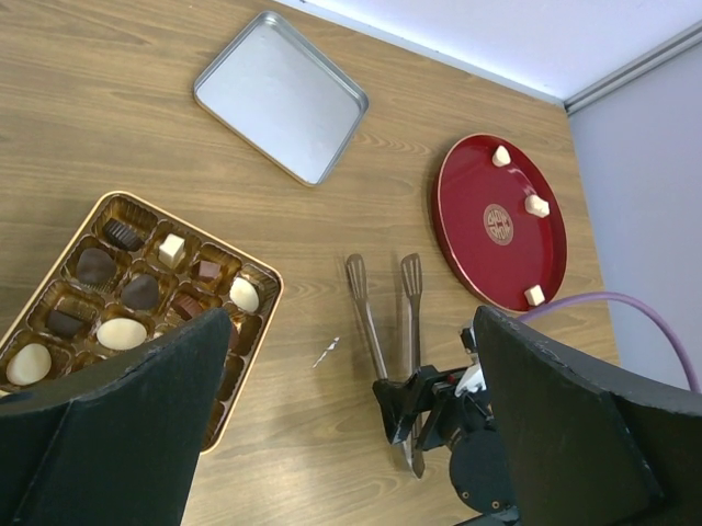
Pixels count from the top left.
After mirroring the image top-to-bottom, on which side of the gripper, left or right, would the white cube at (x=171, y=249) sit?
A) right
B) left
B
If a marble started at the dark chocolate at (x=139, y=295) and rolled straight toward the right edge of the photo, would it cross the photo's centre line?
A) yes
B) no
A
Pulling the dark chocolate at (x=139, y=295) toward the side edge of the photo it's closest to: left or right?
A) right
B) left
B
